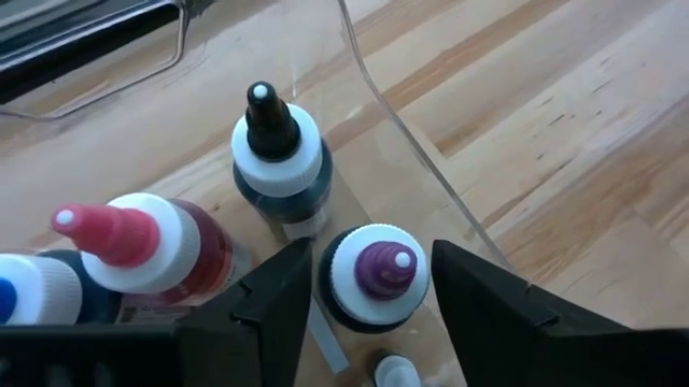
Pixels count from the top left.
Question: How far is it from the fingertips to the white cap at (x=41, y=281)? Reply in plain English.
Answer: Estimated at 93 mm.

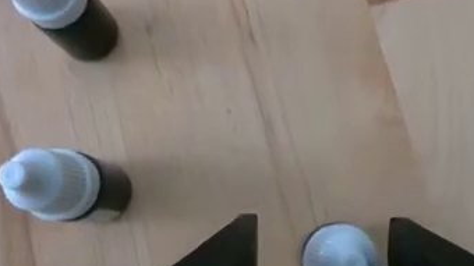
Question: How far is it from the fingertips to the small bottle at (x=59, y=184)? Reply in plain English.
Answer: Estimated at 64 mm.

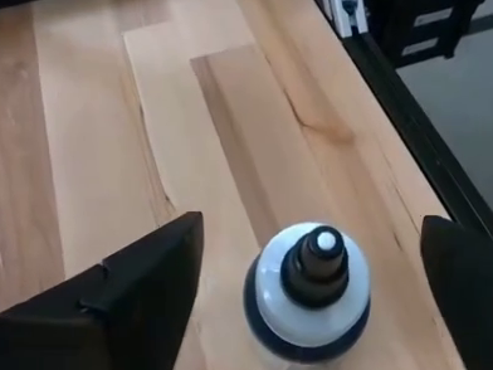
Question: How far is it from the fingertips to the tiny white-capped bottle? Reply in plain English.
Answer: Estimated at 26 mm.

